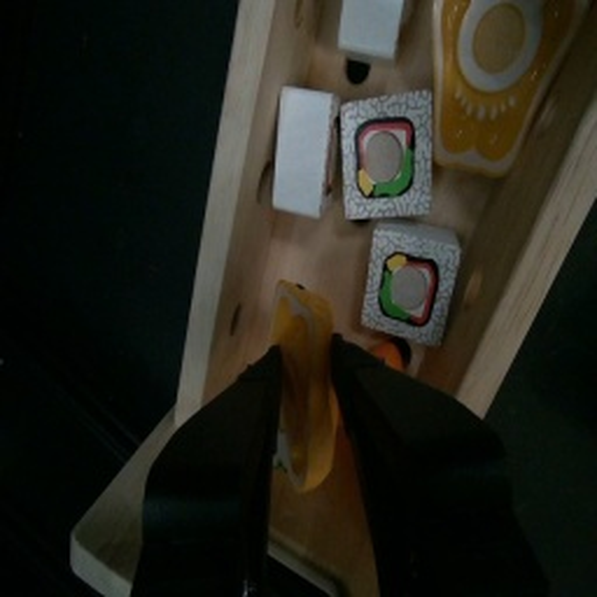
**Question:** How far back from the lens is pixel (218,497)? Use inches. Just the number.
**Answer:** 2.7

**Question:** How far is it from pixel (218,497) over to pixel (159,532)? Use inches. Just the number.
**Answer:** 0.5

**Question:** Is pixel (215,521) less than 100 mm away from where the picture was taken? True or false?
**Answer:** true

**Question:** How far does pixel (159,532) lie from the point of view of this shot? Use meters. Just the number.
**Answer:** 0.069

